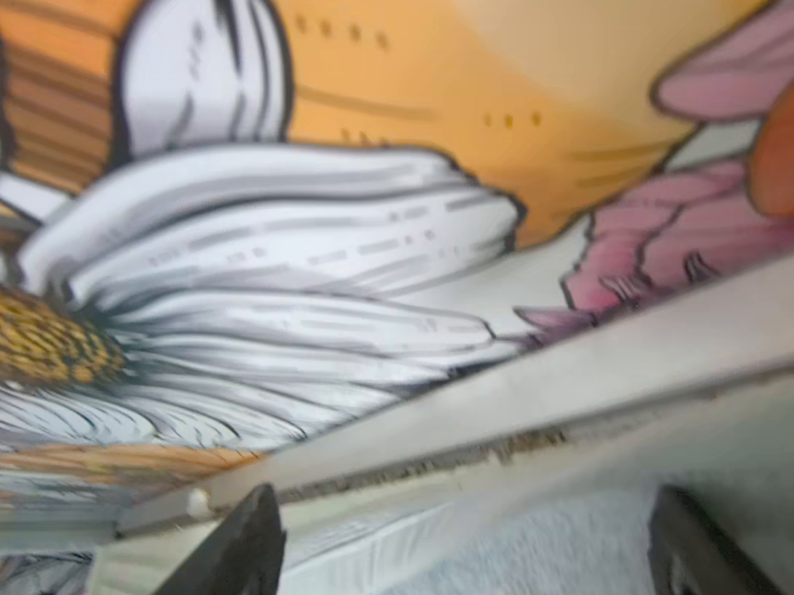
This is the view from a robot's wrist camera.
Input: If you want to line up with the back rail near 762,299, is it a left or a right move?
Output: right
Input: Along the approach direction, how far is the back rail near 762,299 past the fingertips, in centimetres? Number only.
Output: 2.9
